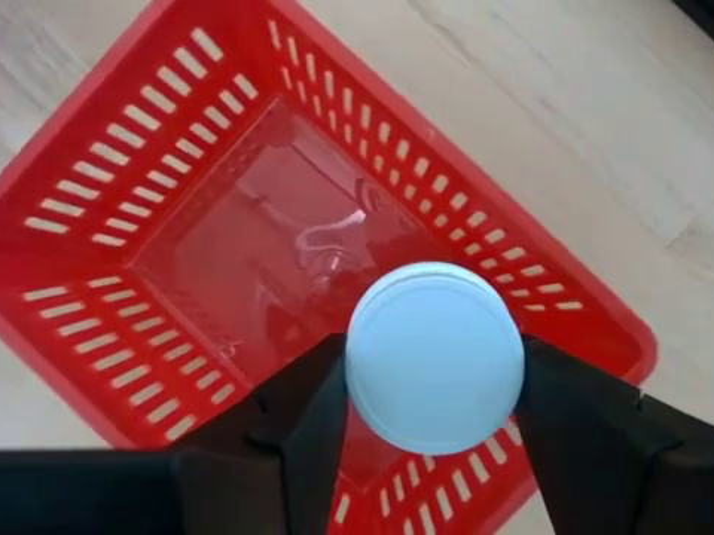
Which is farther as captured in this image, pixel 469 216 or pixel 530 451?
pixel 469 216

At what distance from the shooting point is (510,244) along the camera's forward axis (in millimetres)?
130

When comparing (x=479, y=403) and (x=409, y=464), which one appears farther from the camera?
(x=409, y=464)

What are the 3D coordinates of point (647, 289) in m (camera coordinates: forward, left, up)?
(0.166, -0.104, -0.008)

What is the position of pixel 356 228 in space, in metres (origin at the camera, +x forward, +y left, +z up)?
(0.172, 0.000, 0.014)

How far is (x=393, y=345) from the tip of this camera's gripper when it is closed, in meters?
0.014

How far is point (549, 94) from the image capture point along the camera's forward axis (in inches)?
6.62

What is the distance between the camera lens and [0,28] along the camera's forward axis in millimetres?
186

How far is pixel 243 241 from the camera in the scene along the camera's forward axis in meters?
0.176

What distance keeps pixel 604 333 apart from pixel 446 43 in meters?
0.114

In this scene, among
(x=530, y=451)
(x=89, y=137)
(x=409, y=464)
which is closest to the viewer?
(x=530, y=451)

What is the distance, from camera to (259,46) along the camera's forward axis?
0.145 meters

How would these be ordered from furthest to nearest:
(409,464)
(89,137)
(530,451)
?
(409,464) > (89,137) > (530,451)

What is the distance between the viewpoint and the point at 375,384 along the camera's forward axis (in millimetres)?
98

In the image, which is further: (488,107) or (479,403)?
(488,107)

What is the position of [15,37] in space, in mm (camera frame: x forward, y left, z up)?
(186, 128, 86)

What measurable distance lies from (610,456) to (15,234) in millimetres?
152

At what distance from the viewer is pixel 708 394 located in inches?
6.48

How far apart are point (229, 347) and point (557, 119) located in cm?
14.4

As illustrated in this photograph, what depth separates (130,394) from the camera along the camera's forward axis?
140 mm

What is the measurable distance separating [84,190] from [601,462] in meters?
0.148

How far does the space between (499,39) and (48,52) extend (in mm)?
167

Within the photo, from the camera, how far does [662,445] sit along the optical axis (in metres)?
0.056

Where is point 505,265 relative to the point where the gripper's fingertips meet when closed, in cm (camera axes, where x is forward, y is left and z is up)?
(3.5, -2.9, 2.0)

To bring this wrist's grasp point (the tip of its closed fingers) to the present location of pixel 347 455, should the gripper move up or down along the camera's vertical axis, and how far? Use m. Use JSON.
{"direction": "down", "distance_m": 0.049}

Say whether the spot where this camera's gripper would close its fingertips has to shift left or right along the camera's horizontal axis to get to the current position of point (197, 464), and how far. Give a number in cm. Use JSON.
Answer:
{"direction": "left", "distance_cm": 2.8}

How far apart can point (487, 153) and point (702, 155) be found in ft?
0.249
